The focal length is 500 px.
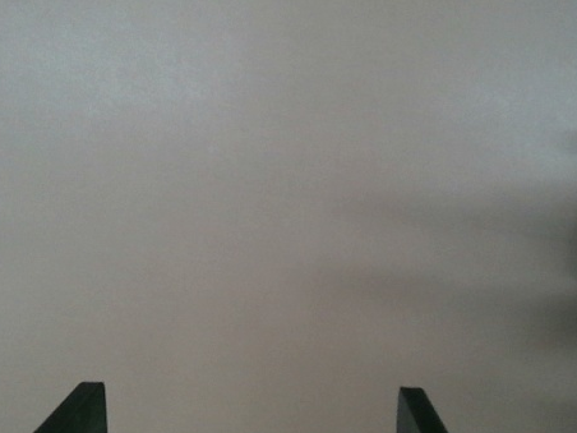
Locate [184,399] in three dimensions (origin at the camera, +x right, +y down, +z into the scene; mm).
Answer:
(-136, 238, 637)

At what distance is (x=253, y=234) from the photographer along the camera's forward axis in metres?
0.604

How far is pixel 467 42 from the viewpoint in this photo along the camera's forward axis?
573mm

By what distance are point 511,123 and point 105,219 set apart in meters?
0.500

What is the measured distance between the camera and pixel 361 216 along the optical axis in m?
0.604

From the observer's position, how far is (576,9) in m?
0.570

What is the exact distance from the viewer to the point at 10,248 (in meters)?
0.600

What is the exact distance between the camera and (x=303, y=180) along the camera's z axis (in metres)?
0.595

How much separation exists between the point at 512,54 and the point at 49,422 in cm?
60.5

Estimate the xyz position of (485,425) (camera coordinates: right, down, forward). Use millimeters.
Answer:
(263, 280, 653)

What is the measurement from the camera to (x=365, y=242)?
60.9cm

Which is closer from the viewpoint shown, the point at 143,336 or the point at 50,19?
the point at 50,19

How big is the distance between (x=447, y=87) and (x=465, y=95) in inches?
0.92

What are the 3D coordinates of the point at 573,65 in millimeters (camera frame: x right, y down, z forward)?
(333, -176, 580)

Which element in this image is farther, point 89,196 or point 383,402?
point 383,402

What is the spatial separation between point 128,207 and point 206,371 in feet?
0.755

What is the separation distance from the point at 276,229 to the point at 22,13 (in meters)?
0.379

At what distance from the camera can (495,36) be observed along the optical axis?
573 millimetres

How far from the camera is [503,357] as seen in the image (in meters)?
0.638

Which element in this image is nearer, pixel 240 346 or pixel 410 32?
pixel 410 32

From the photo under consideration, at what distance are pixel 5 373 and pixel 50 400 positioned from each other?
6.6 centimetres
